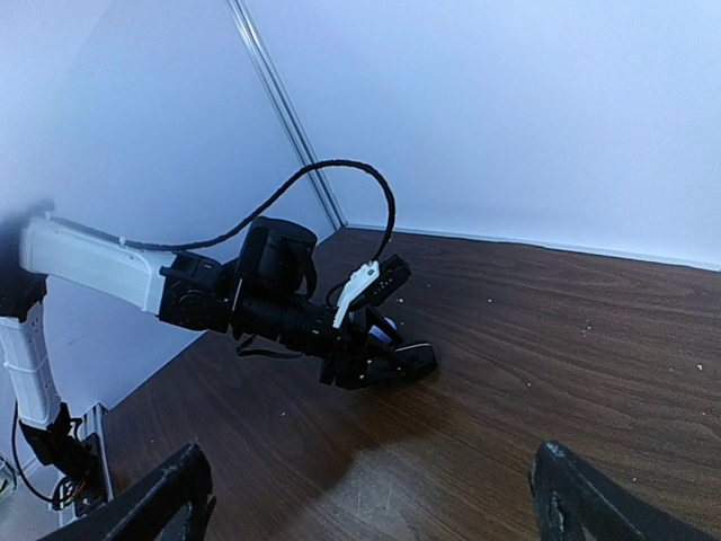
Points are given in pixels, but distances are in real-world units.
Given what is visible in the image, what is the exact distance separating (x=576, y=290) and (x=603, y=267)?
0.060m

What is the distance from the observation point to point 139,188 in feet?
2.187

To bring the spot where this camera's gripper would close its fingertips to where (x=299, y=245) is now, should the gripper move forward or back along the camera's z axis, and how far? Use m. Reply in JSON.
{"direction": "forward", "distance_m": 0.273}

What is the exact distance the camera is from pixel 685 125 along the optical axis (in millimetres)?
309

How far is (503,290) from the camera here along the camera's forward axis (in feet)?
1.625

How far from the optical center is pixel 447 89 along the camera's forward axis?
52.8cm

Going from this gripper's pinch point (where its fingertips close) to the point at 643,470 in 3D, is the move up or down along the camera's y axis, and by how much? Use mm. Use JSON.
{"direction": "down", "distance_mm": 109}

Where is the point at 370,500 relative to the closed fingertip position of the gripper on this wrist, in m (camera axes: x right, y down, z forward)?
(0.002, 0.162, 0.218)

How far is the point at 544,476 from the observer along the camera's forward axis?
0.085m

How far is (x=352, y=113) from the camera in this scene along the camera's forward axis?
71.0cm

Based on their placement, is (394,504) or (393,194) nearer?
(394,504)

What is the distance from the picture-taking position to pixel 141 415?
56.2 centimetres

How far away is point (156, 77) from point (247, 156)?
0.277 m

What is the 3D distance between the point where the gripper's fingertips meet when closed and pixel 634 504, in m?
0.066

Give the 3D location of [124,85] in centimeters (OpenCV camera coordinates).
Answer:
(-48.8, -36.9, 60.5)

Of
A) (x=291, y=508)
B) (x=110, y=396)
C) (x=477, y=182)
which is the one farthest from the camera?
(x=110, y=396)

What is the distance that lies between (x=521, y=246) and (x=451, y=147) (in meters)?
0.196

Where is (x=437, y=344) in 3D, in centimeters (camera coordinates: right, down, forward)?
(8.8, 9.4, 46.1)

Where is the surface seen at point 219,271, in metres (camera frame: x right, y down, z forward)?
(-0.150, 0.003, 0.371)

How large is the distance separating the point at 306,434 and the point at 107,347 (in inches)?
20.84

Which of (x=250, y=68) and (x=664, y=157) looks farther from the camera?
(x=250, y=68)

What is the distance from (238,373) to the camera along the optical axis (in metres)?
0.566

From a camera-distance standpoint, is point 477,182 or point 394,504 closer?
point 394,504

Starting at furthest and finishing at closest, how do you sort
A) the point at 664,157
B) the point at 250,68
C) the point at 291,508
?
the point at 250,68
the point at 664,157
the point at 291,508

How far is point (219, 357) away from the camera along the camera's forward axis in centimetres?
62.8

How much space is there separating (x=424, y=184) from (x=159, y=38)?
640mm

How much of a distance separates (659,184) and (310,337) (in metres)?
0.458
